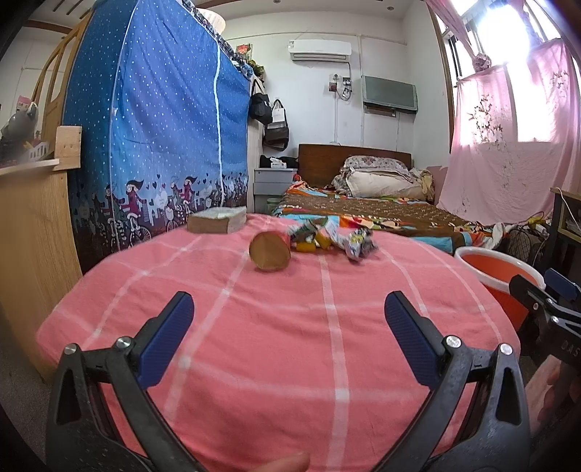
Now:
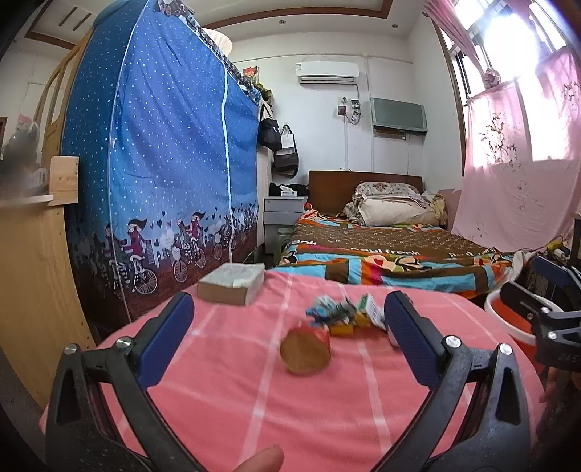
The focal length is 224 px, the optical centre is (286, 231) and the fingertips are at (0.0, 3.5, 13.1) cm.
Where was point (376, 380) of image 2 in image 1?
[330, 278]
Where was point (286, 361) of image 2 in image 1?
[254, 261]
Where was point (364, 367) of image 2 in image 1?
[320, 269]
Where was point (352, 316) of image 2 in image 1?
[313, 233]
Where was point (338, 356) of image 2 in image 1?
[299, 262]
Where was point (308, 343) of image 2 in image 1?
[272, 244]
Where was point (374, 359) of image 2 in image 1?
[330, 265]
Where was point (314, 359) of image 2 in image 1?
[276, 258]
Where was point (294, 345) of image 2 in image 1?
[261, 246]
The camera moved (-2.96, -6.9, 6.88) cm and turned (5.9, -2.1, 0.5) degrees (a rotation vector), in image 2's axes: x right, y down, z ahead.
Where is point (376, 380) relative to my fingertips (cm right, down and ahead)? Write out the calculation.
Same point in image 1: (330, 278)
Lens distortion: too large to triangulate
Estimated depth ≈ 17.4 cm
Right of the camera ≈ 9.0 cm
Down from the camera ≈ 14.9 cm
From the fingertips = (right, down, depth) − fingertips = (9.0, 14.9, 17.4) − (0.0, 3.5, 13.1) = (9.0, 11.4, 4.3) cm
Between the fingers? no
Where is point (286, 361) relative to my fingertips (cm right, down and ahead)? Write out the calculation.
Same point in image 1: (254, 261)
Lens distortion: too large to triangulate
Estimated depth ≈ 19.9 cm
Right of the camera ≈ 0.0 cm
Down from the camera ≈ 13.1 cm
From the fingertips = (right, down, depth) − fingertips = (0.0, 13.1, 19.9) − (0.0, 3.5, 13.1) = (0.0, 9.6, 6.8) cm
Between the fingers? no
